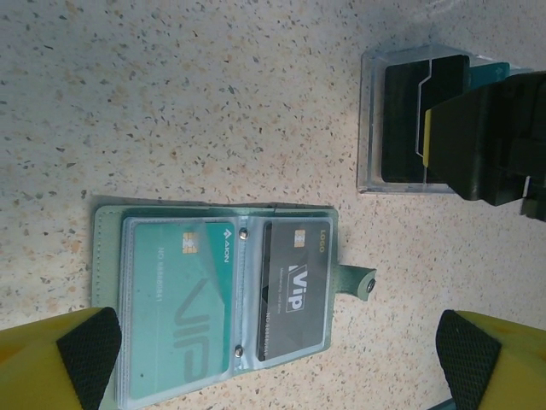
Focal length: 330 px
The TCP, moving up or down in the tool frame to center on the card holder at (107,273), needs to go 2.7 cm down.
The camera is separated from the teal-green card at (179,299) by 17.0 cm.
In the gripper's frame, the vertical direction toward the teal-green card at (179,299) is down.
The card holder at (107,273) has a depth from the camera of 15.6 cm.
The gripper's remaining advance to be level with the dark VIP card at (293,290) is 9.8 cm.
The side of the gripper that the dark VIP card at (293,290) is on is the right.
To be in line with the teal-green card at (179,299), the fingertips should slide 5.0 cm to the left.
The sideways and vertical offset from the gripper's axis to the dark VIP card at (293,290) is 1.0 cm to the right and 7.4 cm down.
